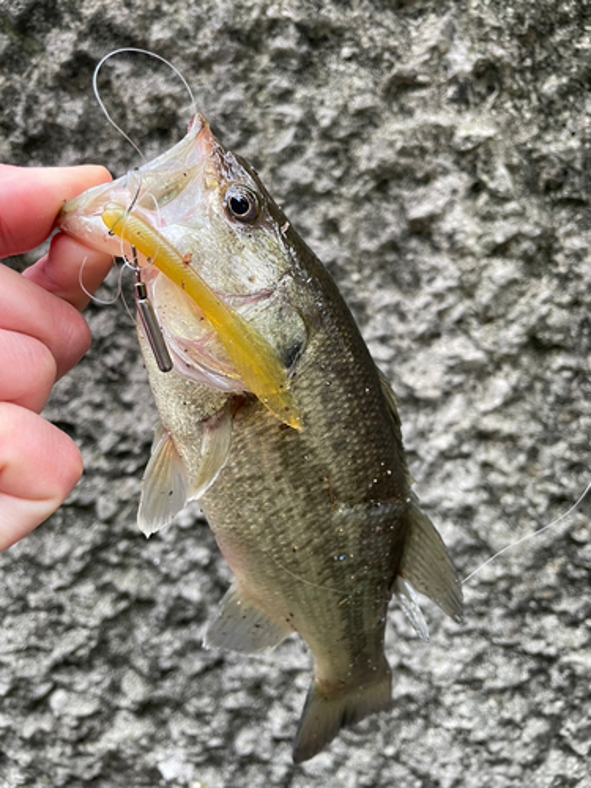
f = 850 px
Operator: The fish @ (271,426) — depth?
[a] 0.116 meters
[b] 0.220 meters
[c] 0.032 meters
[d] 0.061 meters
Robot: b
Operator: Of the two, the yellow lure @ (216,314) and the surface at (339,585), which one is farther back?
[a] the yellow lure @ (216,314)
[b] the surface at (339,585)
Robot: b
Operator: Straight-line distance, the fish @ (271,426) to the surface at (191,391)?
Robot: 0.023 meters
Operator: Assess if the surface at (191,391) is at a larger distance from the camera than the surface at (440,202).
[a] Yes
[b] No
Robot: b
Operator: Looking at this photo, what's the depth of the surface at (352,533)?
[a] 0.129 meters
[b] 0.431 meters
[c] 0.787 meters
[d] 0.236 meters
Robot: d
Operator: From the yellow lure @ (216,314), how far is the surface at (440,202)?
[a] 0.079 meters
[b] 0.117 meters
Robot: b
